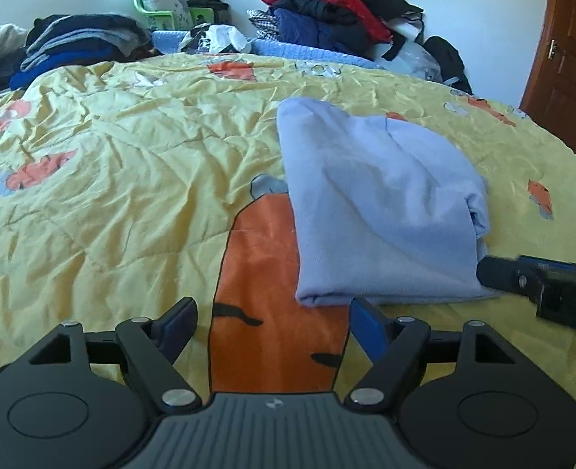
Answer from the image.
the depth at the pale blue garment at <380, 215>? [inches] Just the number.
8.1
Straight-line distance, the pale blue garment at <380, 215> to the yellow bedspread at <105, 206>? [inches] Just the number.
7.7
Please verify whether the lens is less than 20 in from the yellow bedspread at <105, 206>. True or false?
true
hey which is further back, point <490, 252> or point <294, 100>
point <294, 100>
Looking at this photo, what's the depth of point <214, 106>? [inches] Just the number.
14.1
Is the distance from the camera to point <348, 132> greater than the distance to point <477, 192>? True or false?
true
Estimate the distance from the camera to point <475, 114>. [inches] Just the number.
21.3
What distance separates point <92, 248> from the camera? [inches] Just the number.
7.0
